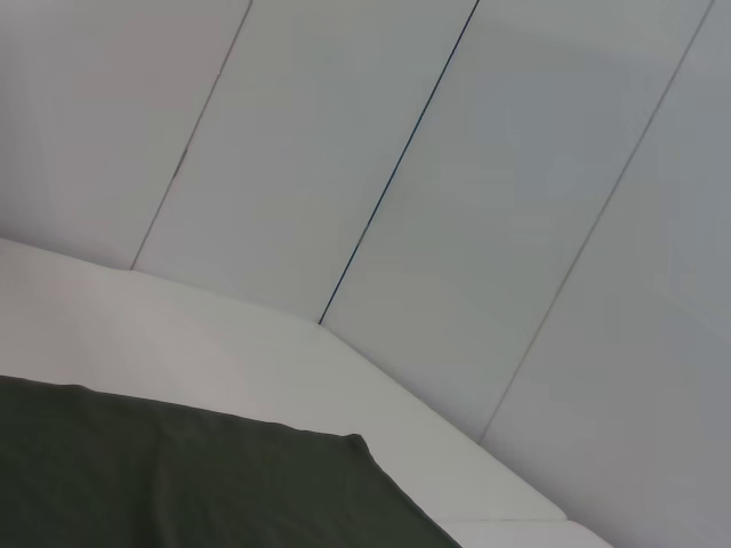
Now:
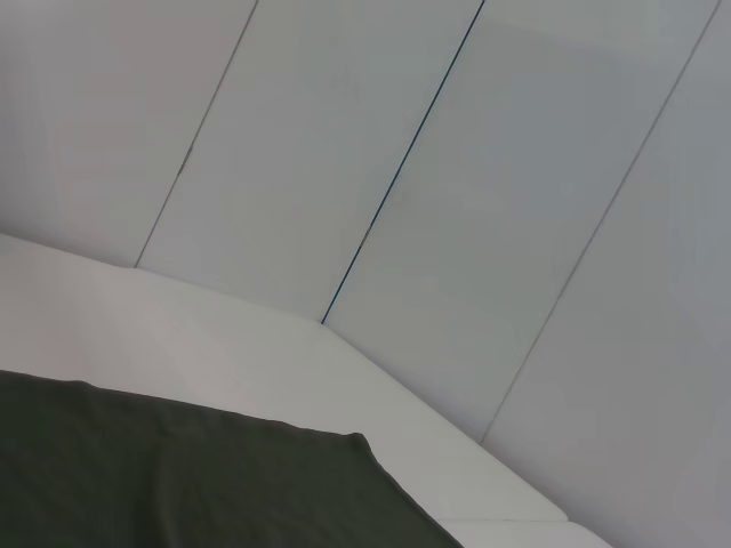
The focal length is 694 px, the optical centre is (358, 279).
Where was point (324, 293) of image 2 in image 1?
[322, 294]
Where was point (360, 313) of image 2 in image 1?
[357, 313]
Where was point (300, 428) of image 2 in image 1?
[299, 430]
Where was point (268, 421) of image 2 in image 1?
[266, 423]
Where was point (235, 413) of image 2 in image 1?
[233, 416]
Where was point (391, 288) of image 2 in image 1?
[388, 288]
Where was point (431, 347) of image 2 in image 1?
[428, 347]
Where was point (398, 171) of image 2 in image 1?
[394, 171]
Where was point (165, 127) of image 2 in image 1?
[160, 128]
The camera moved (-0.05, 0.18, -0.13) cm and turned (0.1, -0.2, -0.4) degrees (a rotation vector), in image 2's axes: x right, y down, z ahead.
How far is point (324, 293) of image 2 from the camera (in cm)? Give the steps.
Match in image 1: (322, 294)
Lens distortion: small
Corrected for the turn = (322, 294) rotated by (-0.1, 0.2, 0.4) degrees = (324, 295)
Parallax in y = 295 − 293 = 2 px, too small to triangulate
Estimated depth ≈ 128.1 cm
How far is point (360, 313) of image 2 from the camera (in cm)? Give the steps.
Match in image 1: (357, 313)
Lens distortion: small
Corrected for the turn = (357, 313) rotated by (-0.1, 0.2, 0.4) degrees = (359, 314)
Parallax in x = 359 − 360 = -1 px, too small to triangulate
Estimated depth ≈ 126.0 cm
